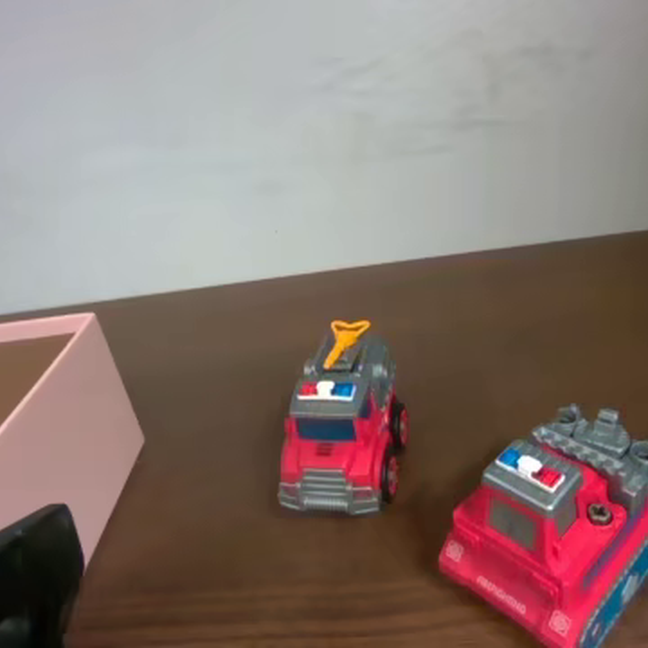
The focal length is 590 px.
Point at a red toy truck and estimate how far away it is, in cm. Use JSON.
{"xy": [557, 539], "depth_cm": 22.3}
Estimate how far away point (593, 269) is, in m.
0.559
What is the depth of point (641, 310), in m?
0.479
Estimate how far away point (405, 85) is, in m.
0.557
